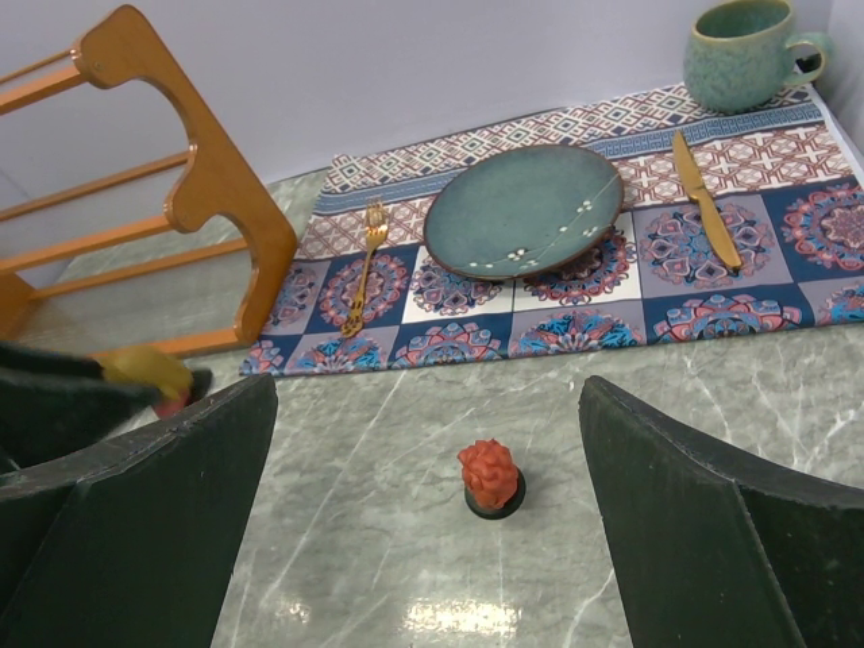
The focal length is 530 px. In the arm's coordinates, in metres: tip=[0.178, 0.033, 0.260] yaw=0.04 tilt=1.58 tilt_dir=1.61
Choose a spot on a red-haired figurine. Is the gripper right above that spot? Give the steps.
Red-haired figurine: at (490, 475)
Spot straight below the gripper: (577, 601)
Gap right in the picture ≈ -0.038 m
Gap up in the picture ≈ 0.068 m
Picture right, in the arm's axes = (cos(yaw), sin(yaw)) = (cos(0.04), sin(0.04)) = (0.999, 0.040)
Picture up, in the arm's axes = (-sin(yaw), cos(yaw)) = (-0.040, 0.999)
Move = gap right × picture right + gap up × picture up = -0.038 × (0.999, 0.040) + 0.068 × (-0.040, 0.999) = (-0.041, 0.066) m
Target = tip + move = (0.178, 0.033) + (-0.041, 0.066) = (0.137, 0.099) m
Distance to move = √((-0.041)² + 0.066²) = 0.078 m
Lined up (within 0.02 m)? 0.078 ≥ 0.02, so no
